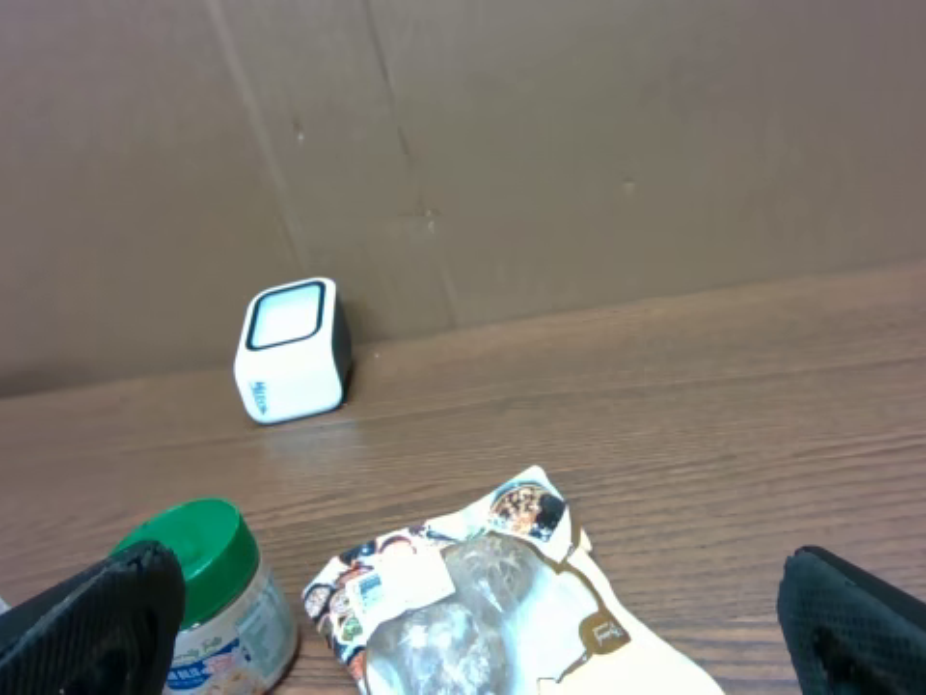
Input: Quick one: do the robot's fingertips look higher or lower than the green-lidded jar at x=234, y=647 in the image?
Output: higher
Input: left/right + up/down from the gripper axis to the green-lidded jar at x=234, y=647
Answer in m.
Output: left 0.115m, down 0.172m
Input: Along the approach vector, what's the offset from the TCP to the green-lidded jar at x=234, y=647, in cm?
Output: 12.8cm
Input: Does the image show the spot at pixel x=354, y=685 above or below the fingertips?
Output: below
